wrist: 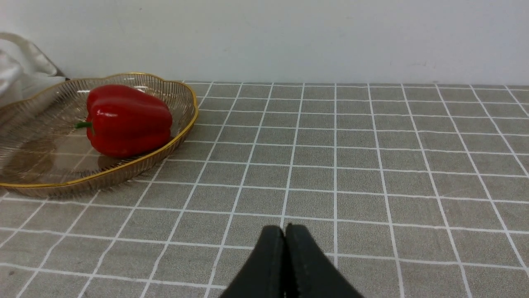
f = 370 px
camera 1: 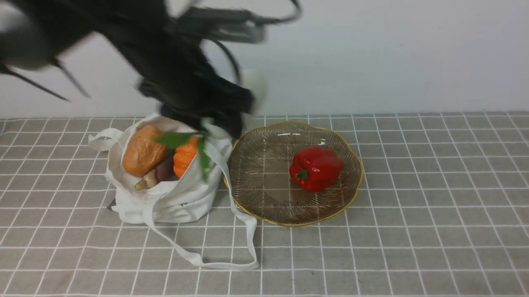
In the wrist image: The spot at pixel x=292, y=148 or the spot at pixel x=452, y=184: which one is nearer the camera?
Looks like the spot at pixel x=452, y=184.
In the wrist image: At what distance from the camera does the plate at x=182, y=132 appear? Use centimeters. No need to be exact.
The plate at x=182, y=132 sits about 41 centimetres away.
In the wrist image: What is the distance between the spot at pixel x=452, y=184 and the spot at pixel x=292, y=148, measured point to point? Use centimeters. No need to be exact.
My estimate is 16 centimetres.
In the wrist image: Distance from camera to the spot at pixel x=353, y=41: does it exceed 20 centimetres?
yes
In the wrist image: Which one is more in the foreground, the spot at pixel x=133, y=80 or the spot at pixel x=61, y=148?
The spot at pixel x=61, y=148 is closest.
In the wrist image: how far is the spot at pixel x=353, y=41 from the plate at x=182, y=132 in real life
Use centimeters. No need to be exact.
I get 26 centimetres.
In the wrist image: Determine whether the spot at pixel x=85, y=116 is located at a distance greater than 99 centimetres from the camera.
no
